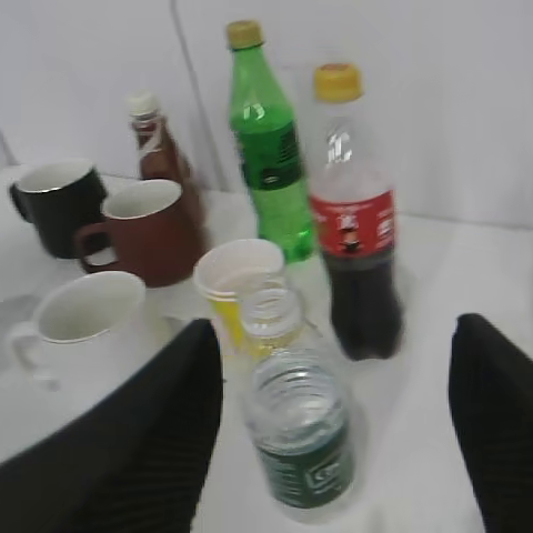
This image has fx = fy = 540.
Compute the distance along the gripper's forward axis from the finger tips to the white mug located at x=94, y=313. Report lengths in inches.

Still 11.6 inches.

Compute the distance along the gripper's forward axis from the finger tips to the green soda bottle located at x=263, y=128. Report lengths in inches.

Still 16.8 inches.

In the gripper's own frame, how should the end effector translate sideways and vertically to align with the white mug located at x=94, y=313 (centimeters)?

Move 19.5 centimeters left and 16.4 centimeters down.

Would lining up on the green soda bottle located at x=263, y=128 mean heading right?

No

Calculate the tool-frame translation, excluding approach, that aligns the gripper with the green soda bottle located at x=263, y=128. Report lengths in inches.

It's 2.5 inches left and 1.6 inches down.

